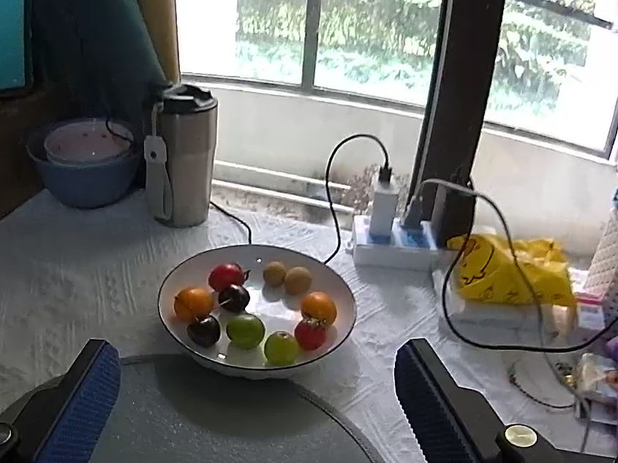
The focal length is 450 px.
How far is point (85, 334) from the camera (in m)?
0.39
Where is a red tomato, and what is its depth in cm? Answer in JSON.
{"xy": [309, 334], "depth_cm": 36.6}
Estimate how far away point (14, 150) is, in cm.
52.5
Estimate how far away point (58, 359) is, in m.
0.35
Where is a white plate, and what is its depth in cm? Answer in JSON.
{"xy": [269, 304], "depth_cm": 43.1}
